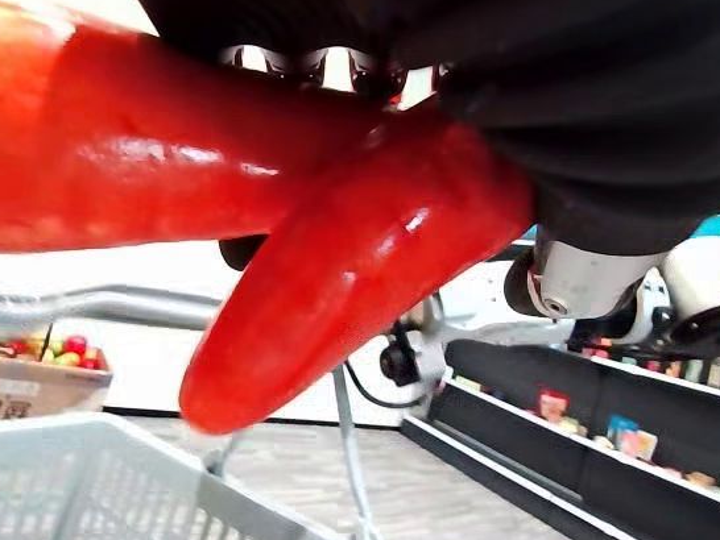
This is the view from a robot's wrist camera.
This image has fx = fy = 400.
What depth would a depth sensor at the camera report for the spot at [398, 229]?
7.3 centimetres
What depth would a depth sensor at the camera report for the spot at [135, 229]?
7.1 centimetres
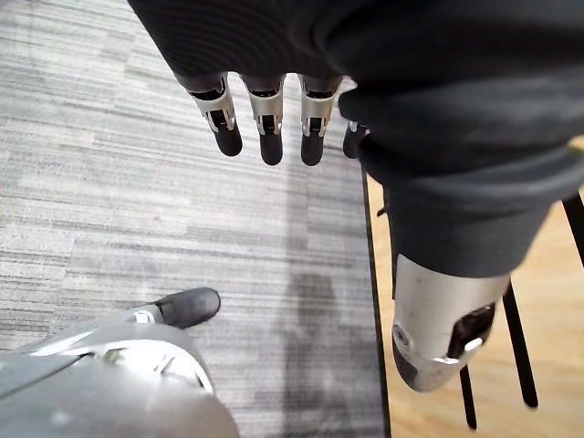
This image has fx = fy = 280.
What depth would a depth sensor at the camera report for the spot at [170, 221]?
57.5 centimetres
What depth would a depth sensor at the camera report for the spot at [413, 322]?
7.7 centimetres
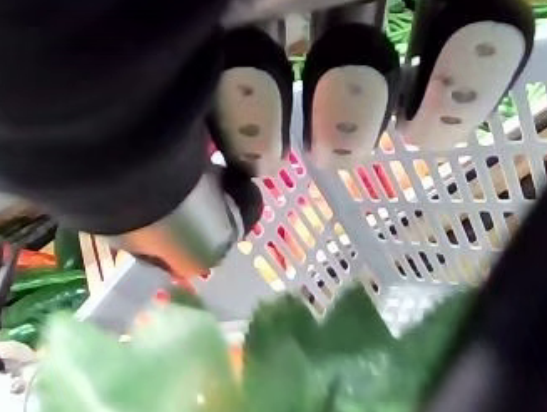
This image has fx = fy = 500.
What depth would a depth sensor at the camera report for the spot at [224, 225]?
10.4 centimetres
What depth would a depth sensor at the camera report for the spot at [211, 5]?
6.2 centimetres
